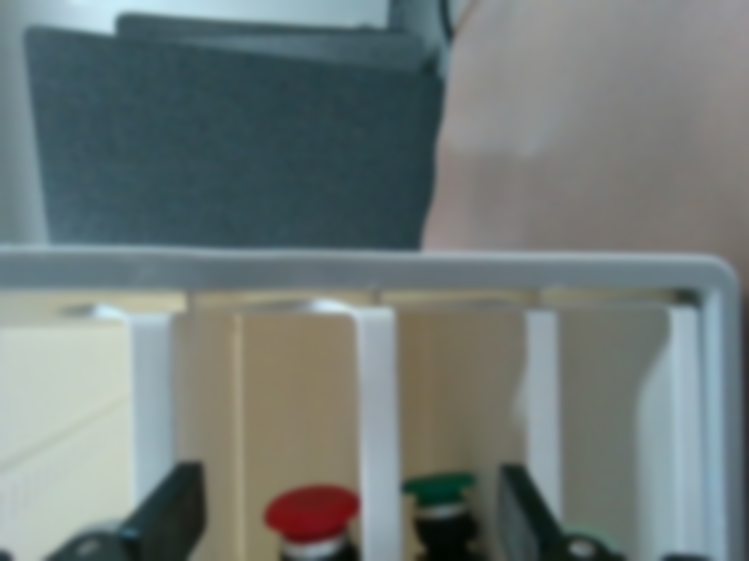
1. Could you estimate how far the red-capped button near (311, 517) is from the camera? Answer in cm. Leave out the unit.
20.6
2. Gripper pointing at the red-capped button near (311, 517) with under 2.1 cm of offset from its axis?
No.
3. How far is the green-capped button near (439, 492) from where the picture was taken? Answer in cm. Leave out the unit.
24.2
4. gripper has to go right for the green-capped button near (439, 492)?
Yes.
